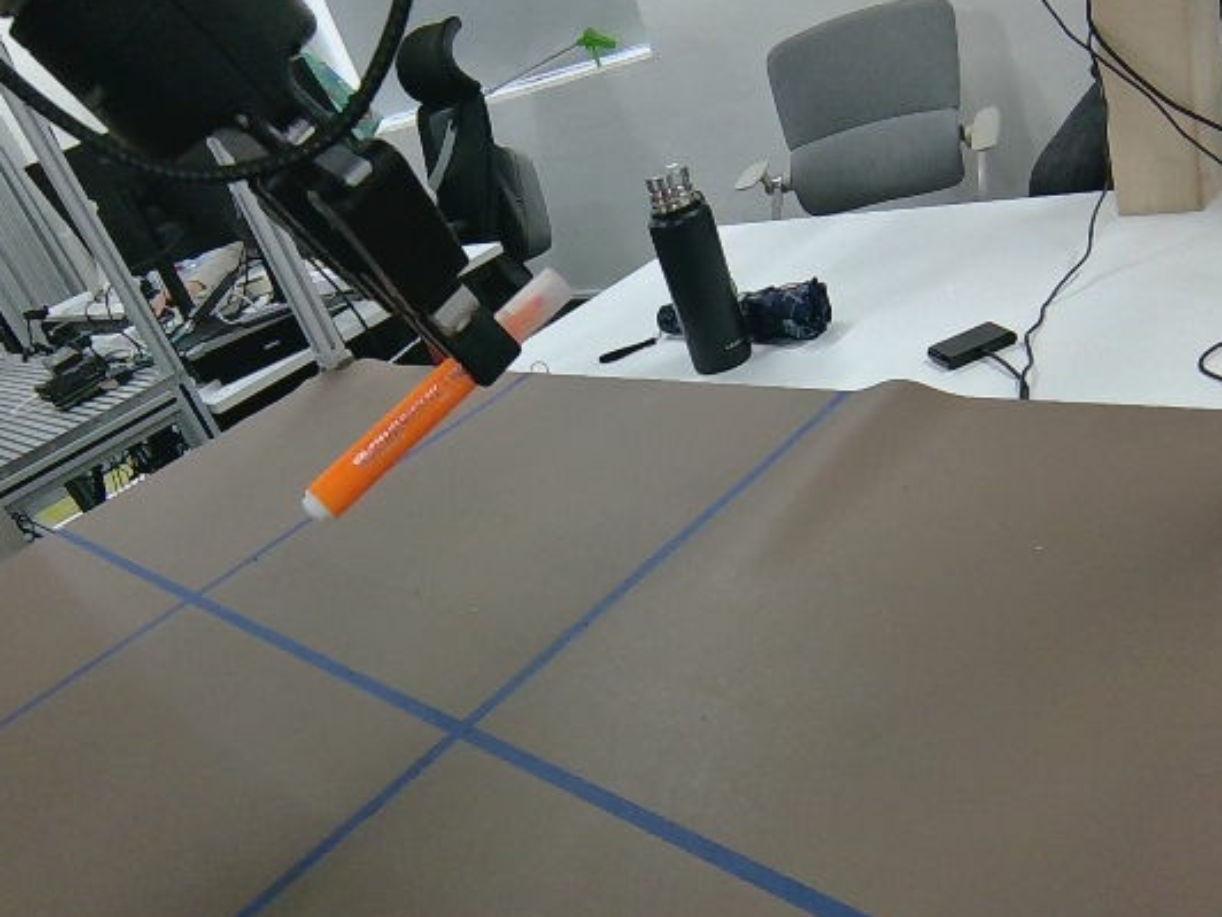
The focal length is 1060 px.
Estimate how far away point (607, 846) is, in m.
0.488
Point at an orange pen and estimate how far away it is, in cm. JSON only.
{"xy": [543, 297], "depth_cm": 38.7}
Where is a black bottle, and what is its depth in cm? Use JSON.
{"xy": [685, 240], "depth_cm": 114.5}
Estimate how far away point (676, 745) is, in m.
0.533
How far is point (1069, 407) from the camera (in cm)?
68.4
